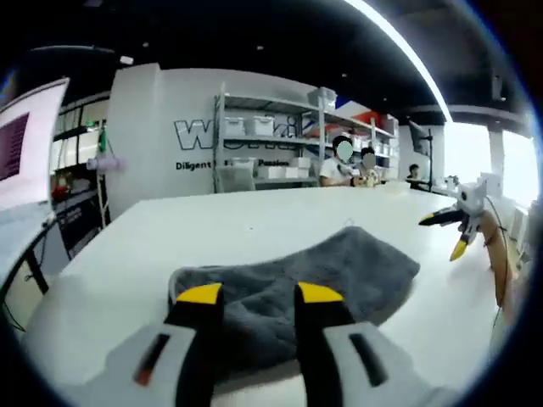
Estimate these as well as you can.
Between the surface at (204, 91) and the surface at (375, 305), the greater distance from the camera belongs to the surface at (204, 91).
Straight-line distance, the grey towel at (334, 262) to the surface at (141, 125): 269cm.
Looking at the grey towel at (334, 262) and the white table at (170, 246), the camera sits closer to the grey towel.
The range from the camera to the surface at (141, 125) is 183cm.
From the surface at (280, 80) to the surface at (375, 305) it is 346cm.
